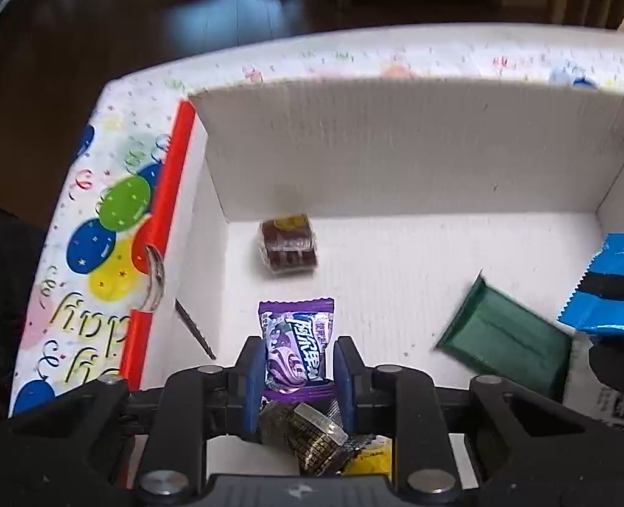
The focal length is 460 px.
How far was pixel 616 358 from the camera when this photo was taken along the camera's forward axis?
0.423 ft

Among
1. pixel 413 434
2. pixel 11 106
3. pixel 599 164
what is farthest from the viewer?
pixel 11 106

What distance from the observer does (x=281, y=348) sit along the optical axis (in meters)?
0.14

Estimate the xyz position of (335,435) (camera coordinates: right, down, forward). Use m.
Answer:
(0.010, 0.079, 0.186)

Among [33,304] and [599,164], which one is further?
[33,304]

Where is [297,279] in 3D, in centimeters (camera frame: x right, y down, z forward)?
(-0.9, 1.6, 28.1)

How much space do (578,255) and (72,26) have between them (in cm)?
256.2

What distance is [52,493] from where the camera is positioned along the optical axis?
0.168 ft

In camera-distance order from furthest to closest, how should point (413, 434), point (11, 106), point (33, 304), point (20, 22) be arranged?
1. point (20, 22)
2. point (11, 106)
3. point (33, 304)
4. point (413, 434)

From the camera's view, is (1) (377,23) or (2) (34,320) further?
(1) (377,23)

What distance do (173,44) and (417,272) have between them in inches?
73.03

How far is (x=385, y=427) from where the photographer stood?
0.10 meters

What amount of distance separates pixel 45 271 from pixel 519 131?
0.33 metres

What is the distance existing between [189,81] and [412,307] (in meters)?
0.29

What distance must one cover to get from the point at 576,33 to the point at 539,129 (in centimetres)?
33.4

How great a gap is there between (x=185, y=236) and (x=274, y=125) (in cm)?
8.3

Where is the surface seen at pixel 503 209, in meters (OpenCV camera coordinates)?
(0.132, -0.030, 0.295)

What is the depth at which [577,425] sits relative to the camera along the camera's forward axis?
0.235ft

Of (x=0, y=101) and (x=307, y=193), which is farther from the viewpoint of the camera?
(x=0, y=101)

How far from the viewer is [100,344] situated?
0.852ft

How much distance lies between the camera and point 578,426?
0.07 metres

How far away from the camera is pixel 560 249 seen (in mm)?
280

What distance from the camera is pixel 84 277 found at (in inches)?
11.28
